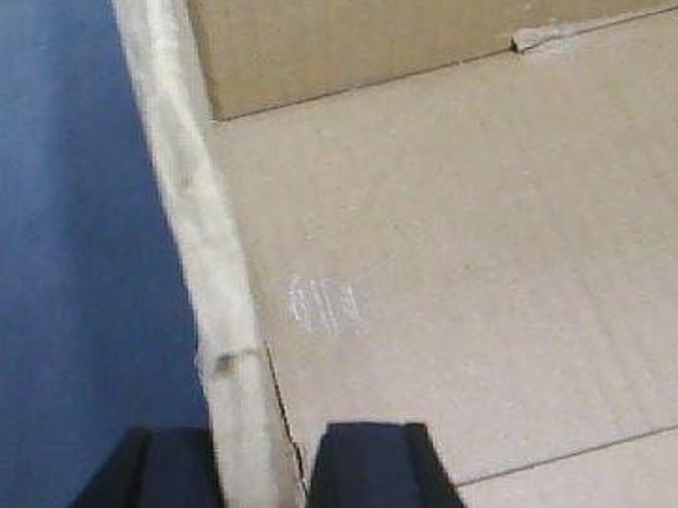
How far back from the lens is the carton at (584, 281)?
12.4 inches
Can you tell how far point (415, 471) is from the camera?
3.7 inches
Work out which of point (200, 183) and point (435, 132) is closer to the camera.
Point (200, 183)
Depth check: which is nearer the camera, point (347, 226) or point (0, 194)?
Point (347, 226)
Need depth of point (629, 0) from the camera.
13.7 inches
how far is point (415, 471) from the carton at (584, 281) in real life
9.1 inches
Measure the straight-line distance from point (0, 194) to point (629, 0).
11.7 inches
